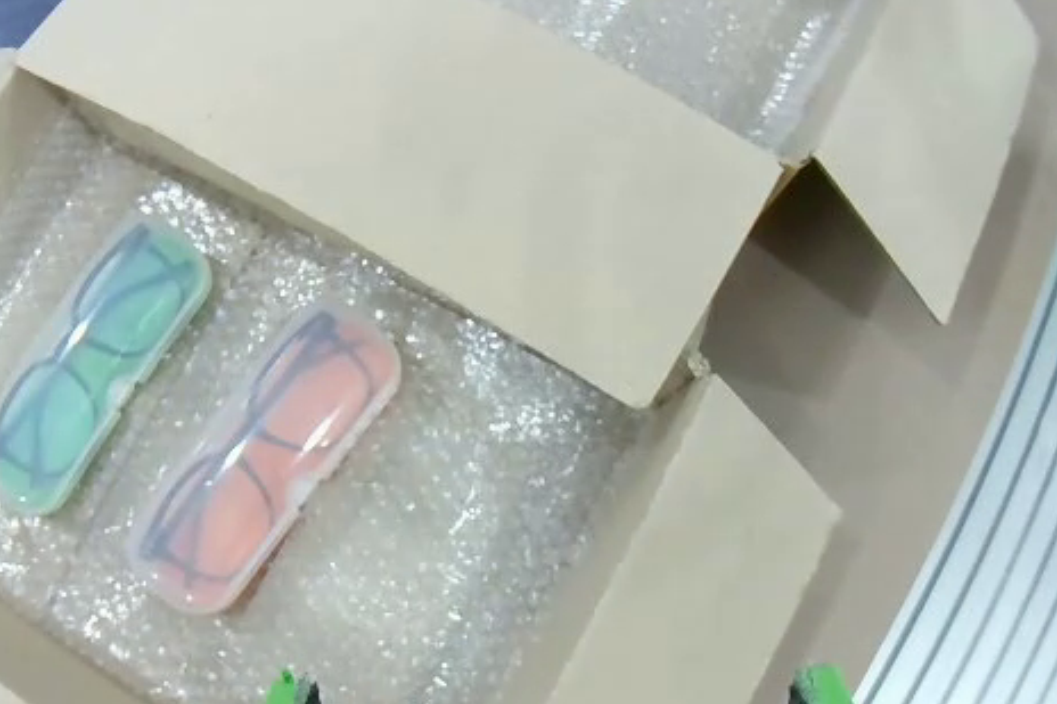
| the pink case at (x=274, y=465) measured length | 0.173 meters |
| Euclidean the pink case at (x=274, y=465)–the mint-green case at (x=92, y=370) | 0.116 meters |
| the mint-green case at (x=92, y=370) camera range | 0.393 meters |
